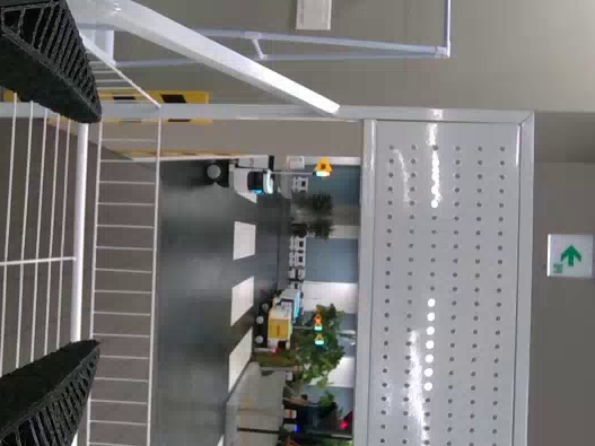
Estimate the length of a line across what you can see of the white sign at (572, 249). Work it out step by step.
Real size ~ 22.1 cm
Opposite edges: (572, 276), (573, 235)
Apparent size = sqrt((573 - 572)**2 + (276 - 235)**2) = 41 px
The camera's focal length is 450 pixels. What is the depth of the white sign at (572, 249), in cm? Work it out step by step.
Distance = focal length * real size / apparent size = 450 * 22.1 / 41 = 242.6 cm
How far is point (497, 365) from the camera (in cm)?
50.0
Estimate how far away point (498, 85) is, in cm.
147.1
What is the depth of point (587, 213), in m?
2.279
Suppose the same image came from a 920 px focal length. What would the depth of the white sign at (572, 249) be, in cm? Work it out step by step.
Distance = focal length * real size / apparent size = 920 * 22.1 / 41 = 495.9 cm
